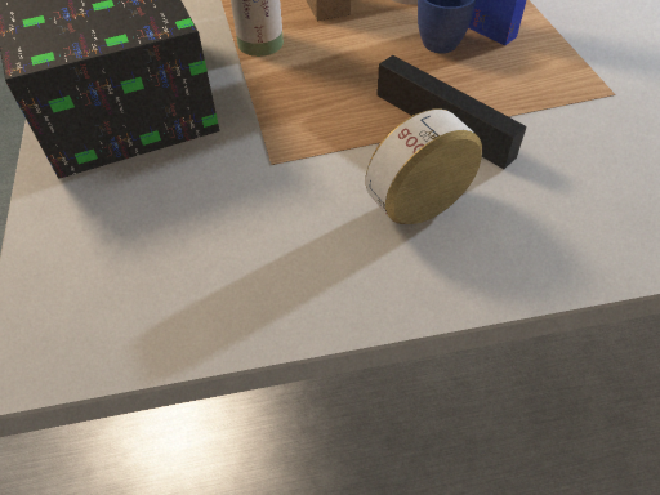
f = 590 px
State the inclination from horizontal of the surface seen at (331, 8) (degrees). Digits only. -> 90
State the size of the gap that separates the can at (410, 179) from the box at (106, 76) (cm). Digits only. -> 16
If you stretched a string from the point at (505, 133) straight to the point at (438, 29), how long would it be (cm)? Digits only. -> 16
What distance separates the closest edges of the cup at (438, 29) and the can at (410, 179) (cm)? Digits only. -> 16
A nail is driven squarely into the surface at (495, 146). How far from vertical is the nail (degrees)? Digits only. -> 90
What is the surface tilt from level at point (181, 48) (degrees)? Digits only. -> 90
